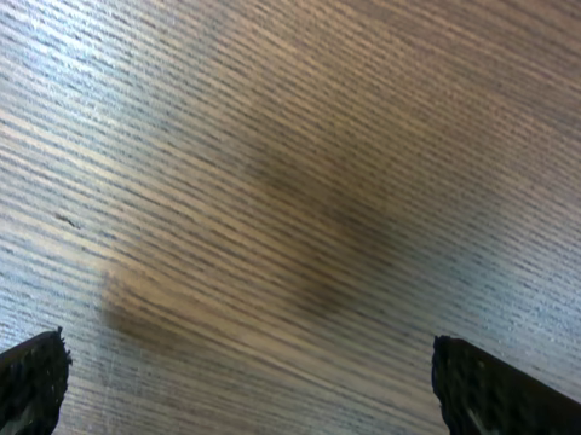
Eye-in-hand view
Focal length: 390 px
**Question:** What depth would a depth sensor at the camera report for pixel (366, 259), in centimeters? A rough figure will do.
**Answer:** 12 centimetres

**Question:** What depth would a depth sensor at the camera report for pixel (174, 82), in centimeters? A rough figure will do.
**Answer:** 10 centimetres

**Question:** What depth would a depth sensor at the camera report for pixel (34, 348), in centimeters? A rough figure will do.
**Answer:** 8 centimetres

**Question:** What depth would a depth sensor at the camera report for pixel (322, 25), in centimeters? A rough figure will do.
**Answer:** 11 centimetres

